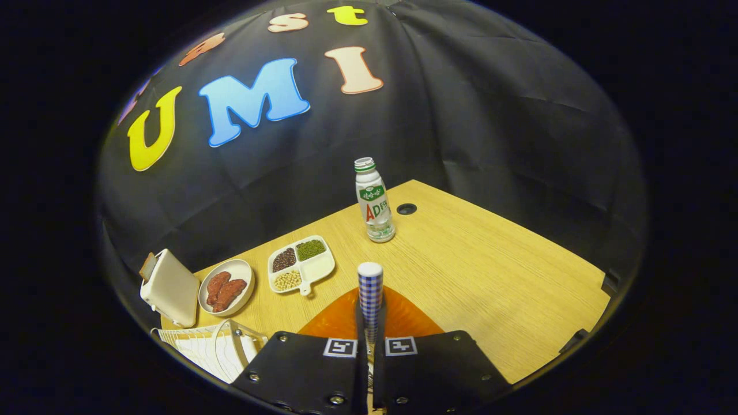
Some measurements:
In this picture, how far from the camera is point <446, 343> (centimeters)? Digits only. 6.0
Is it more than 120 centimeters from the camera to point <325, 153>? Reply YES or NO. NO
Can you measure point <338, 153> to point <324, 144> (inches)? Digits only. 2.3
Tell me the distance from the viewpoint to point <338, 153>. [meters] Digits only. 0.594
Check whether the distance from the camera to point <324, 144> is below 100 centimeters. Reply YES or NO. YES
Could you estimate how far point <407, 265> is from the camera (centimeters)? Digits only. 31.9
